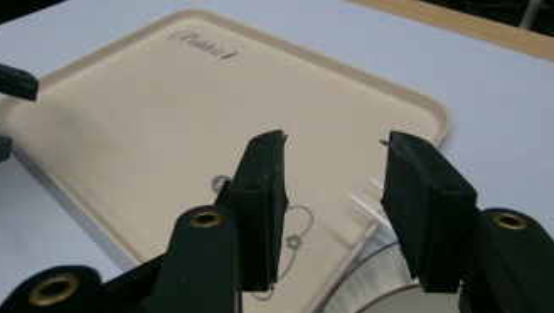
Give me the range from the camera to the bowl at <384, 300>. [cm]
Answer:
Roughly 15.4 cm.
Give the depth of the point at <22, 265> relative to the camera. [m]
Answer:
Roughly 0.271 m.
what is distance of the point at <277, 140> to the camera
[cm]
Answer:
Roughly 9.8 cm.
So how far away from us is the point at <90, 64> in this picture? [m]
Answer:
Roughly 0.430 m.
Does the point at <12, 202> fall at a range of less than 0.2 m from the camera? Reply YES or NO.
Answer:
NO.
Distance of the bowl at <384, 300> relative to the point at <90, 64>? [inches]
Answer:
Roughly 16.3 in.
